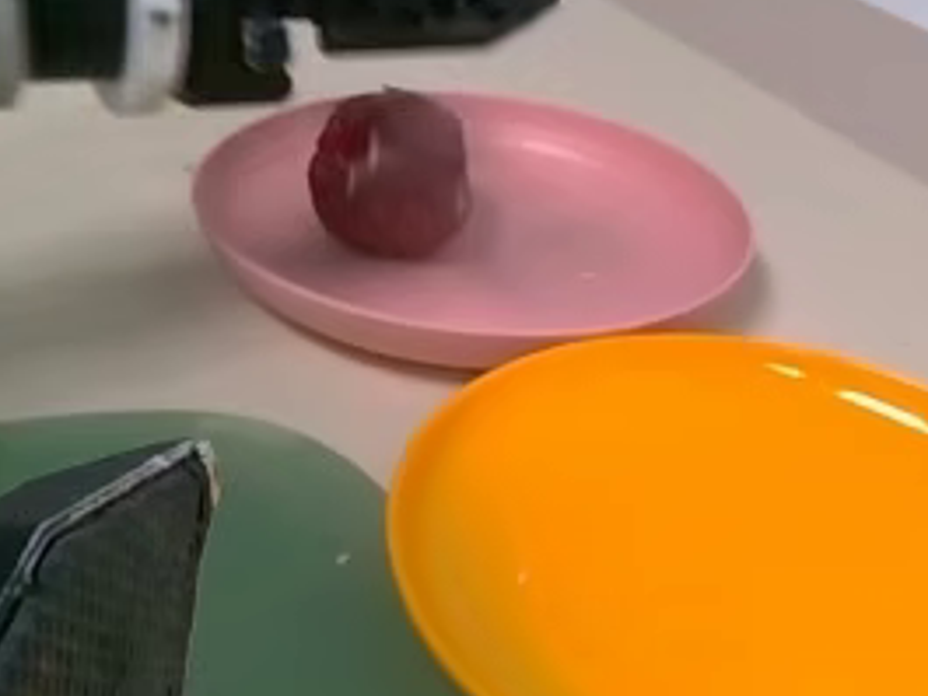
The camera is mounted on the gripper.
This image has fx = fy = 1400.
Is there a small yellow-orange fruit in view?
No.
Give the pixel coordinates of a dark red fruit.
(390,173)
